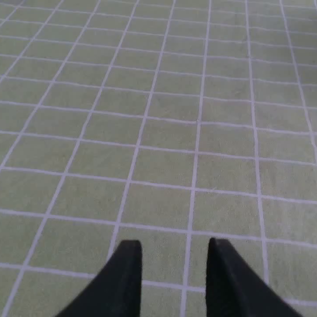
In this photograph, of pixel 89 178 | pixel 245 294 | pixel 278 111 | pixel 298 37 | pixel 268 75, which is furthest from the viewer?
pixel 298 37

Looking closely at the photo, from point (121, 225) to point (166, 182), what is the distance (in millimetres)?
52

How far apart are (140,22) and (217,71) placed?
0.477ft

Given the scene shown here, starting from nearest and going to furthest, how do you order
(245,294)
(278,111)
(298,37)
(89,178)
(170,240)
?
(245,294)
(170,240)
(89,178)
(278,111)
(298,37)

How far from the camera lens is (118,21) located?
0.510 m

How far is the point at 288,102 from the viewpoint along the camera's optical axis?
1.262 ft

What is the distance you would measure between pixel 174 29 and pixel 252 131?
21.3cm

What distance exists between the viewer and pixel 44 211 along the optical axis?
27.4 cm

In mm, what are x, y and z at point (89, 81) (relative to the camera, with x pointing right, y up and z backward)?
(-70, 77, -401)

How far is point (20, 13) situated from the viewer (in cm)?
51.6

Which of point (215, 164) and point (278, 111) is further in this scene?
point (278, 111)

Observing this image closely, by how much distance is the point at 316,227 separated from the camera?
272mm

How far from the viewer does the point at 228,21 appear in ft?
1.716

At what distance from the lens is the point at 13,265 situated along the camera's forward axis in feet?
0.795

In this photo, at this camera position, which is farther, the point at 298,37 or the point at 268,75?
the point at 298,37

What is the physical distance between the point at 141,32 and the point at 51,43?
108 millimetres

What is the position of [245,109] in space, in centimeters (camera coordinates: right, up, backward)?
(8.2, 4.6, -37.3)

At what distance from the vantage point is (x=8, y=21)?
0.499 m

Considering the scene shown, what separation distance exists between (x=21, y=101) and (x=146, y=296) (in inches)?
8.96

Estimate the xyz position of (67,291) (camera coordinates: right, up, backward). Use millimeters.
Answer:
(-53, -77, -230)

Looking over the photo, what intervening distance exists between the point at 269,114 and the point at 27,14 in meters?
0.339

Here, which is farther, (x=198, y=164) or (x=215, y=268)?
(x=198, y=164)

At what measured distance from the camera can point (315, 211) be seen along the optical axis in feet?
0.928
